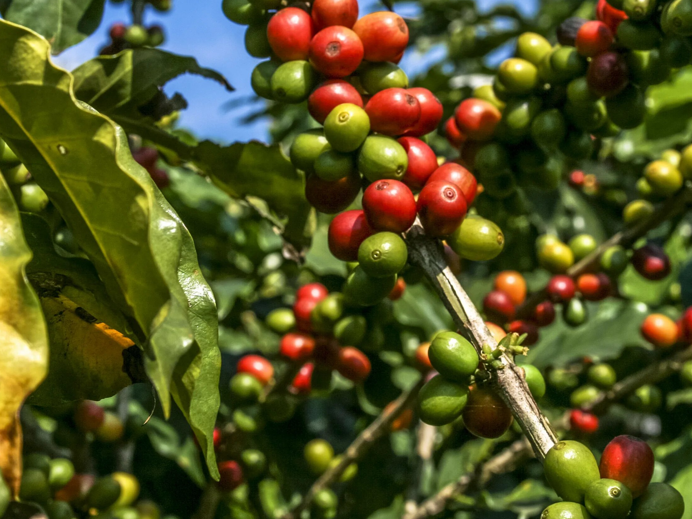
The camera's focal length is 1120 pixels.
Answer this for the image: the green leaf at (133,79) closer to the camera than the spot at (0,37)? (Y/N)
N
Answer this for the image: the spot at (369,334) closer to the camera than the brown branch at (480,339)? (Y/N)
N
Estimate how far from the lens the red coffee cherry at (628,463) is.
It's 29.7 cm away.
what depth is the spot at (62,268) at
It's about 31.7 cm away.
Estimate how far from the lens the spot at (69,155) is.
Maybe 28.3 cm.
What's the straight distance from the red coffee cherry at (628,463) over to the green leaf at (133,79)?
Approximately 22.1 cm.
